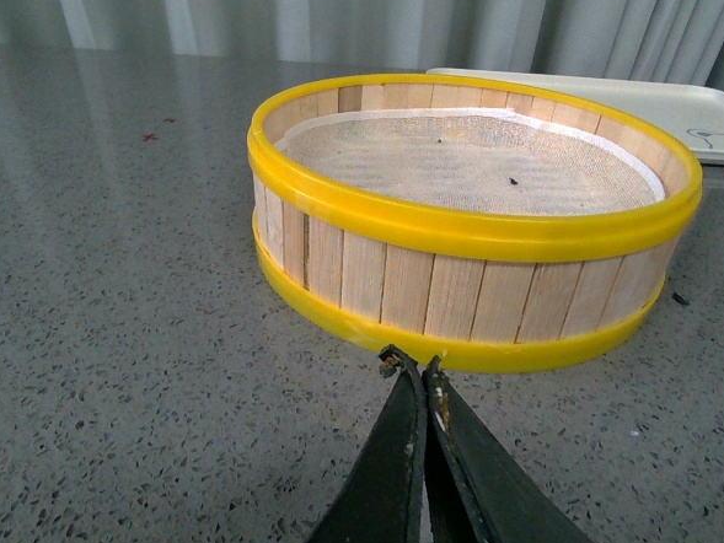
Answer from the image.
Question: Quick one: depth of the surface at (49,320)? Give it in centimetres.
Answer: 20.9 centimetres

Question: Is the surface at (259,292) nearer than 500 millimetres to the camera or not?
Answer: yes

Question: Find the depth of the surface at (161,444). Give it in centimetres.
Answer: 15.9 centimetres

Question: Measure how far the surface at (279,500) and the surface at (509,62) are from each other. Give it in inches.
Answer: 26.8 inches

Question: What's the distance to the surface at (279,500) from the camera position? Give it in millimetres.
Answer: 144 millimetres

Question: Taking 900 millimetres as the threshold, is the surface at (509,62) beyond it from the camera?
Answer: no

